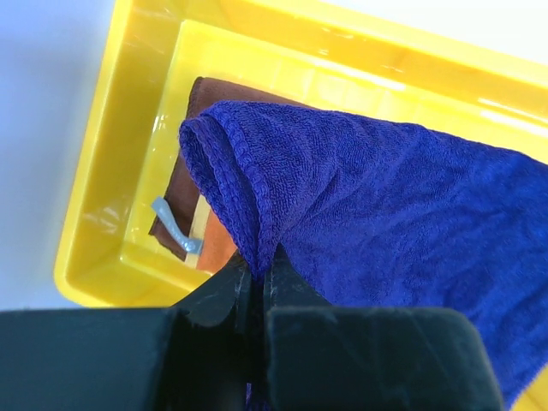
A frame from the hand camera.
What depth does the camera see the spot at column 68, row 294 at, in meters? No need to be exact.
0.25
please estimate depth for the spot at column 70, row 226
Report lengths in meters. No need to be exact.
0.24
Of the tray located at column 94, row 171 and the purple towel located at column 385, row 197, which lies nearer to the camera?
purple towel
